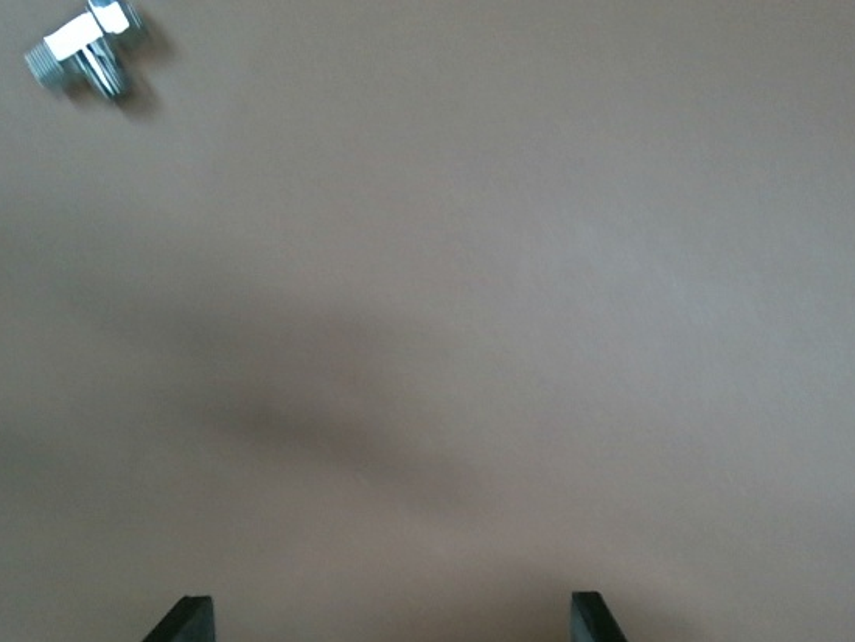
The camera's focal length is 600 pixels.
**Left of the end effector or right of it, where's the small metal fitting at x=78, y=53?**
left

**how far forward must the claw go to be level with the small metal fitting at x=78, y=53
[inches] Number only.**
6

